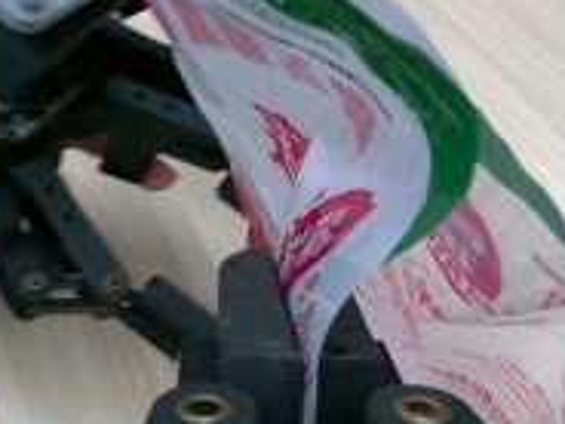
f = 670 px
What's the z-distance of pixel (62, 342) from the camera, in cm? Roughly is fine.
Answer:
~28 centimeters
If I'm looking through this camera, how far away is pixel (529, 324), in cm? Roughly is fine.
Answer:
~16 centimeters
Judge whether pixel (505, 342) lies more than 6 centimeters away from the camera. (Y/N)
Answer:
Y
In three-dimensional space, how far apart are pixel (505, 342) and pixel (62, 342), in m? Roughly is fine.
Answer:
~0.20 meters
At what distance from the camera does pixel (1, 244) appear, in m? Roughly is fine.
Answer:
~0.18 meters
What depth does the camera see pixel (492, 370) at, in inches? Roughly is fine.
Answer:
~6 inches
